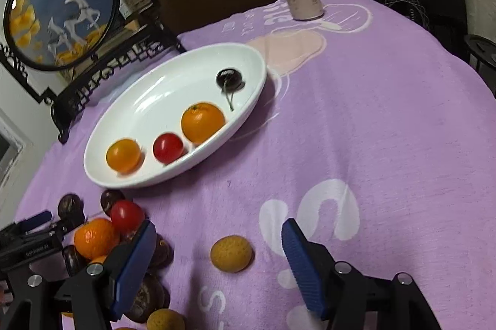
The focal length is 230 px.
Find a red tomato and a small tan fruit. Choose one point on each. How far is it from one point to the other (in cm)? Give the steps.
Red tomato: pixel (168, 147), depth: about 20.4 cm
Small tan fruit: pixel (232, 251), depth: about 12.9 cm
Offset in the image plane: about 8.6 cm
Depth offset = 20.4 - 12.9 = 7.5 cm
Total distance = sqrt(offset in the image plane^2 + depth offset^2) = sqrt(8.6^2 + 7.5^2) = 11.4 cm
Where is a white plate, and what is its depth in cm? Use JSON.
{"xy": [149, 109], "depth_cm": 32.8}
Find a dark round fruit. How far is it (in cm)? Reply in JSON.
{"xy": [71, 203], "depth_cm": 24.9}
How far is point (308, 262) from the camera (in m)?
0.079
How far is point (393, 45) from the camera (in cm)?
19.3
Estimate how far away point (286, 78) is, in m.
0.241
